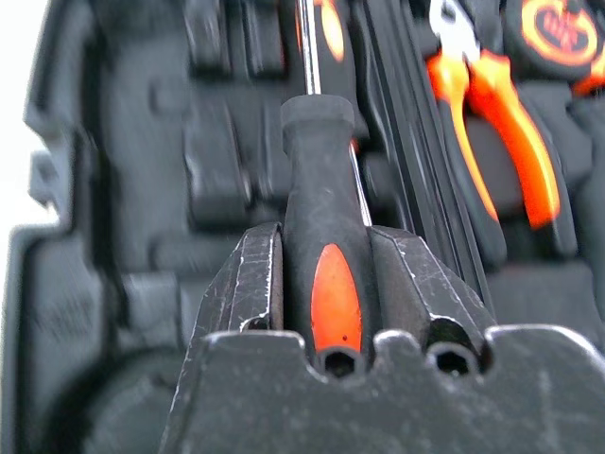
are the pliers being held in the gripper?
no, they're lying in the case
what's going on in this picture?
a gripper is holding a screwdriver with a black and orange handle over a dark tool case that has pliers and other tools in it.
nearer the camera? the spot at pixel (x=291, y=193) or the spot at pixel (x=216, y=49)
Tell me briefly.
I'd say the spot at pixel (x=291, y=193).
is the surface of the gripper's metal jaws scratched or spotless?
scratched
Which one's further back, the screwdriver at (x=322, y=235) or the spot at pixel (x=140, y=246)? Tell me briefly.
The more distant is the spot at pixel (x=140, y=246).
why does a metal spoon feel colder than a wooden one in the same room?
metal conducts heat away from your hand faster than wood does.
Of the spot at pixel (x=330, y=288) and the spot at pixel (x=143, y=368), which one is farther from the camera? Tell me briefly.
The spot at pixel (x=143, y=368) is farther.
